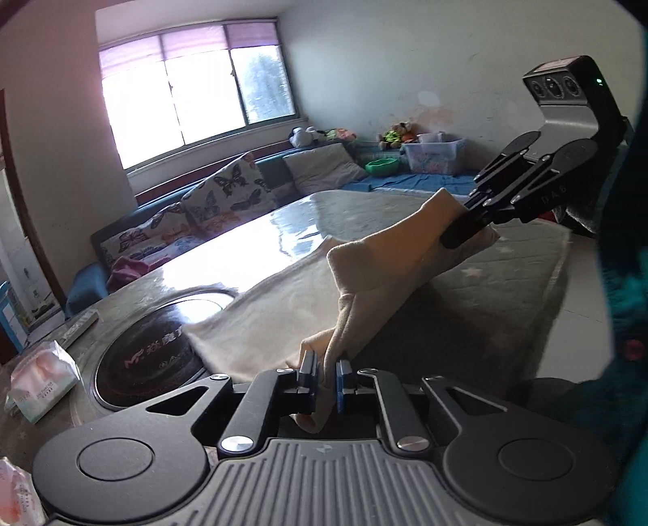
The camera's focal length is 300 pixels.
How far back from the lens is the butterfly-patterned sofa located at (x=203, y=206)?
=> 1.86 meters
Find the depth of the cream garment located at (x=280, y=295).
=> 0.40 meters
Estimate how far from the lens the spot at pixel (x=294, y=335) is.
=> 0.32 meters
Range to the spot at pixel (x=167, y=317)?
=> 0.44 meters
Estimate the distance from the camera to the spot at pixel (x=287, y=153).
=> 2.34 meters
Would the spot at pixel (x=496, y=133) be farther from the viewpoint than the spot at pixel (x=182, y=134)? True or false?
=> false
